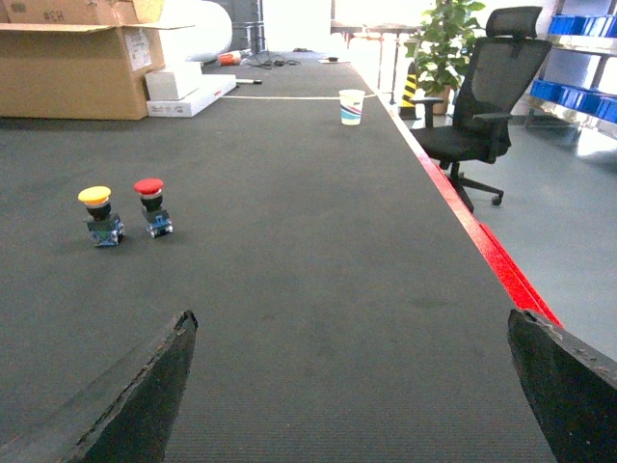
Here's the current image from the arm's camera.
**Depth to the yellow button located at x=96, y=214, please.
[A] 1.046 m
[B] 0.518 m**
[B] 0.518 m

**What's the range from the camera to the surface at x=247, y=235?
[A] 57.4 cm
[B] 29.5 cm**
[A] 57.4 cm

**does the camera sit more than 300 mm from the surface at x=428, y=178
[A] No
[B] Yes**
[B] Yes

